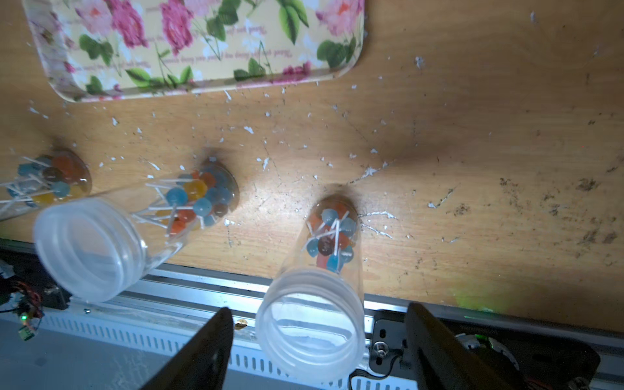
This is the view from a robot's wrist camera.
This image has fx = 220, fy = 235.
Operator: What is the position of the jar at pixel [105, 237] in mm, measured from the camera along the axes x right, y down, z forward?
Robot: (-109, 21, 113)
Operator: With axes x right, y down, z forward, give the vector in mm that goes from the camera to the translucent lid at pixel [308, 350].
Robot: (-4, 76, 113)
